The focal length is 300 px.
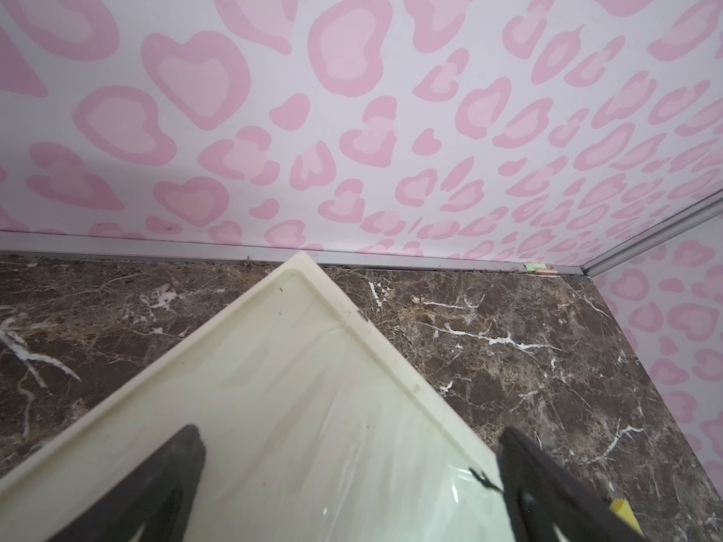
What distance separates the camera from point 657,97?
374 millimetres

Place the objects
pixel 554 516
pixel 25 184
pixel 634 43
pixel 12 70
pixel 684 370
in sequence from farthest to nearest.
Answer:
pixel 684 370 > pixel 634 43 > pixel 25 184 > pixel 12 70 > pixel 554 516

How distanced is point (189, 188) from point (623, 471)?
73.1 cm

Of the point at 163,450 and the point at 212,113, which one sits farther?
the point at 212,113

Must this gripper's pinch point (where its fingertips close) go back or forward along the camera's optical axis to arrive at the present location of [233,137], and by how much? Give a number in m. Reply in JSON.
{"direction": "forward", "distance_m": 0.180}

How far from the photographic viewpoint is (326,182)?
1.153 ft

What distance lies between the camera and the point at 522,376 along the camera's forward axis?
0.50 metres

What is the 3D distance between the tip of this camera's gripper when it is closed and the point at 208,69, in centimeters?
26.0

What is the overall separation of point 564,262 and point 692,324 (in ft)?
0.83

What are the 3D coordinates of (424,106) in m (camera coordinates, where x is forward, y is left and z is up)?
(0.304, -0.062, 0.153)

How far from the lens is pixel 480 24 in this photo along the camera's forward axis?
25.4 centimetres

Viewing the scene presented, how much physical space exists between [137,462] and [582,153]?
561mm

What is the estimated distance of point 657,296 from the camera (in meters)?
0.71

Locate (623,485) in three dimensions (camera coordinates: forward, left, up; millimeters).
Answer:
(486, -403, -310)

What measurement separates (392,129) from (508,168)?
0.19 meters

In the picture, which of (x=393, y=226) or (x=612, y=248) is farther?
(x=612, y=248)

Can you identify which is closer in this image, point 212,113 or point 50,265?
point 212,113

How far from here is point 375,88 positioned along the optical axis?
0.901 feet

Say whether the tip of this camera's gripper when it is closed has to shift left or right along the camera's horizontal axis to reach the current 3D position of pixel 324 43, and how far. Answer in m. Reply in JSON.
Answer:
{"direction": "left", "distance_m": 0.025}

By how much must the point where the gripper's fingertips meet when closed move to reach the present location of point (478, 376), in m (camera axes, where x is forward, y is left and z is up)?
(0.362, -0.177, -0.096)

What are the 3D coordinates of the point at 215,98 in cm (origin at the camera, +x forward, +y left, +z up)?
(24.4, 12.1, 13.3)

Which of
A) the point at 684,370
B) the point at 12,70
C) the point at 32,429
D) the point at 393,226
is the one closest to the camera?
the point at 12,70

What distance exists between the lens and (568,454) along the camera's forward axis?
0.47 metres

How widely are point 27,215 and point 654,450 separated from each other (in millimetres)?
957

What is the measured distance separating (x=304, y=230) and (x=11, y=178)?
0.28 metres

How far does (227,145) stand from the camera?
28.0 centimetres

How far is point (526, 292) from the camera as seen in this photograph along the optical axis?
2.010ft
